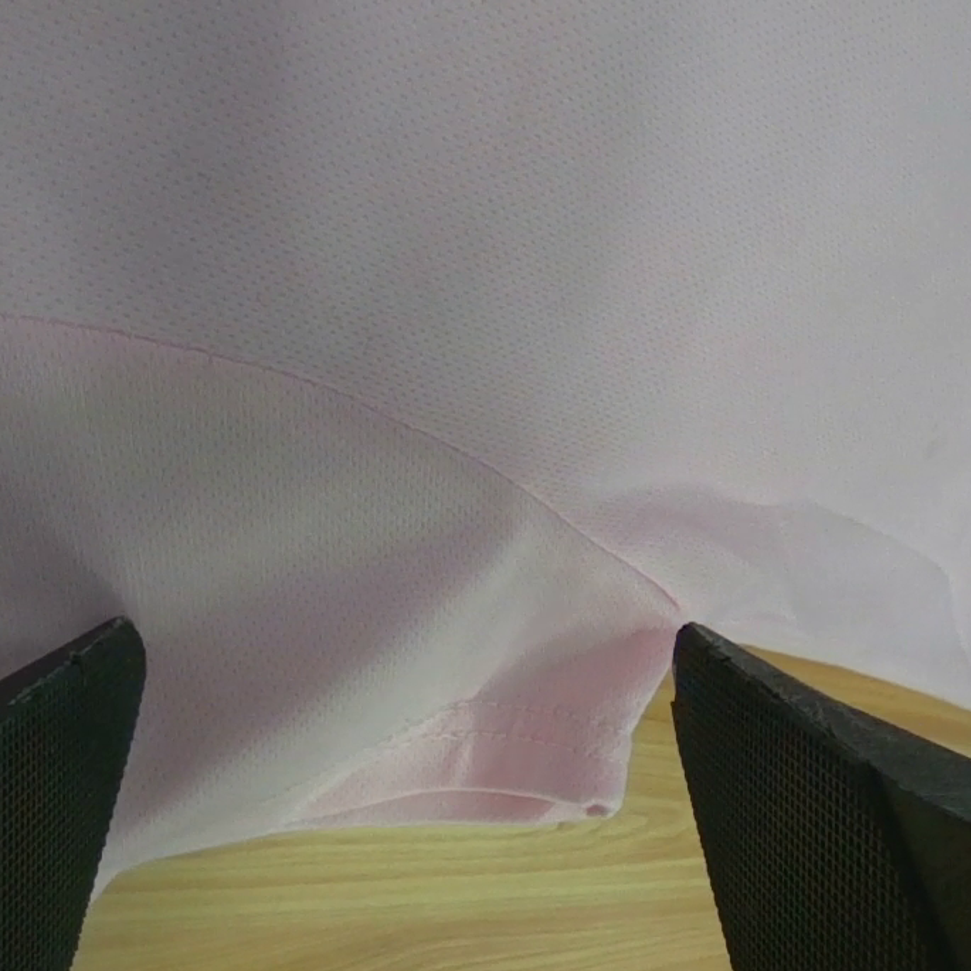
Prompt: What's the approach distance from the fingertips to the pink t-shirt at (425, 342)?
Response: Approximately 1.6 inches.

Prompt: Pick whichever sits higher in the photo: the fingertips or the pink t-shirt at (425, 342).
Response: The pink t-shirt at (425, 342).

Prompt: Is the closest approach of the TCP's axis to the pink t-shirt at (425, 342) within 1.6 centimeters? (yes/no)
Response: No

